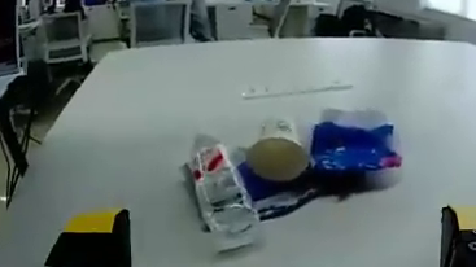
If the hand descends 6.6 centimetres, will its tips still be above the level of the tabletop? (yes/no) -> Yes
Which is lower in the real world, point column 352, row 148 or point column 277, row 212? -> Point column 277, row 212
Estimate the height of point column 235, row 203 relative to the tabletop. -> 3.6 centimetres
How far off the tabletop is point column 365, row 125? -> 6.3 centimetres
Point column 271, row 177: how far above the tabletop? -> 2.3 centimetres
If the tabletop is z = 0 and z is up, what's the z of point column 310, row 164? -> 4.0 centimetres
